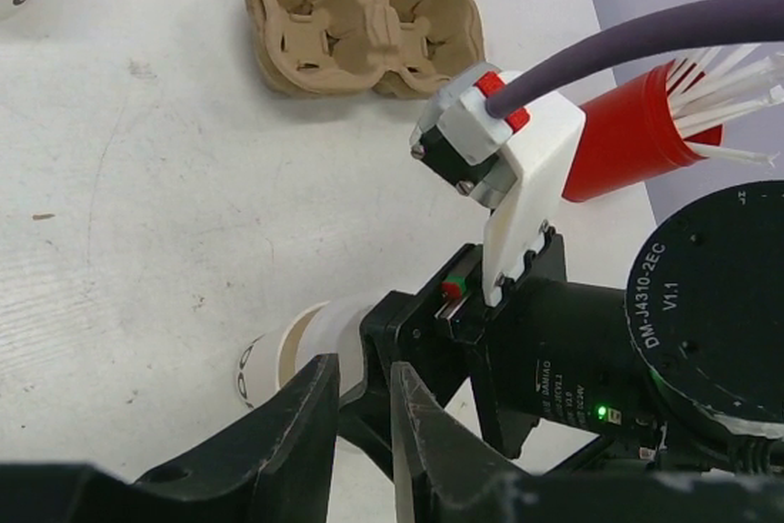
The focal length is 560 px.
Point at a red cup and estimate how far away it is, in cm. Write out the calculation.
Location: (630, 143)
Edge pixels: (606, 94), (635, 182)
Apparent size = √((635 − 606)² + (182 − 94)²) = 93 px
Actual size ≈ 9.7 cm
Depth = focal length × actual size ÷ apparent size = 560 × 9.7 ÷ 93 = 58.4 cm
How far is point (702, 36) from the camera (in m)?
0.092
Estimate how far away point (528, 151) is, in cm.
17.5
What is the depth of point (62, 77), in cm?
37.4
